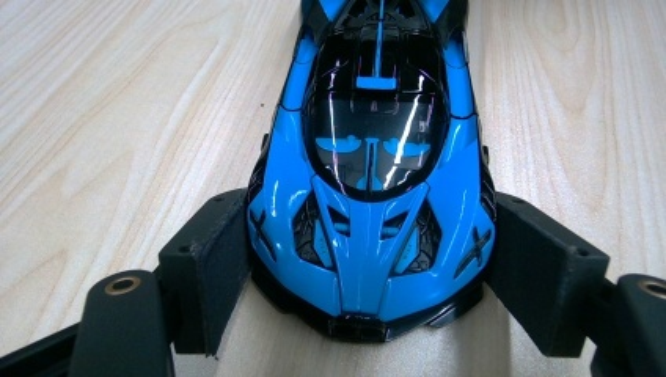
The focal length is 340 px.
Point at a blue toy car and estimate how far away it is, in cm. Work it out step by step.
Position in the image: (371, 192)
Endpoints: (255, 170), (487, 170)
Apparent size = 487 - 255 = 232 px
Physical size: about 5.8 cm
Distance from the camera = focal length * physical size / apparent size = 340 * 5.8 / 232 = 8.5 cm
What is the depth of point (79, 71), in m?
0.161
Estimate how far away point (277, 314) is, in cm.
9.9
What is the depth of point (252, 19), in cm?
17.5
